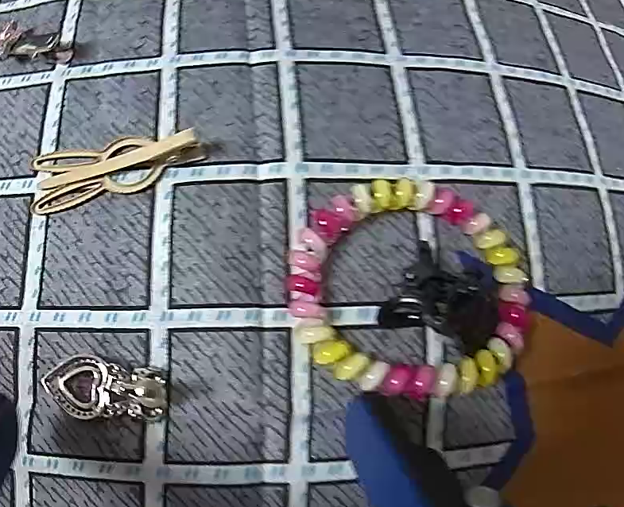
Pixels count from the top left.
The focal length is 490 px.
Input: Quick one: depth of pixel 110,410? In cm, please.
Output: 11.5 cm.
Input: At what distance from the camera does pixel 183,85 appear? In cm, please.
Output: 14.6 cm.
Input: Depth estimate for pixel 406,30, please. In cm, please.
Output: 16.4 cm.
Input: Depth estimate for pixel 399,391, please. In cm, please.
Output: 12.3 cm.
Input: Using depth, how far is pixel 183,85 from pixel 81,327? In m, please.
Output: 0.082 m.
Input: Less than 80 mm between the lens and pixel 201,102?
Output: No.
